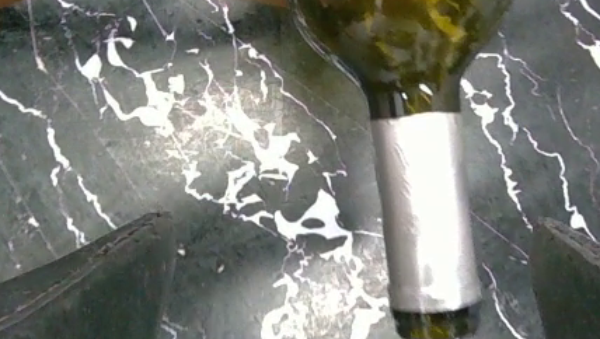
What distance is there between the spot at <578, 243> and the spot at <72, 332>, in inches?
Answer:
3.8 in
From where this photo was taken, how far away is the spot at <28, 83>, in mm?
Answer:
253 mm
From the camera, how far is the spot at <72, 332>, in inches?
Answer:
4.0 in
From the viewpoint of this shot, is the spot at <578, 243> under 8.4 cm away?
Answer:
no
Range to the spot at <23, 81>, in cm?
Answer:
25.3 cm
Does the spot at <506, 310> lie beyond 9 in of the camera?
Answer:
yes
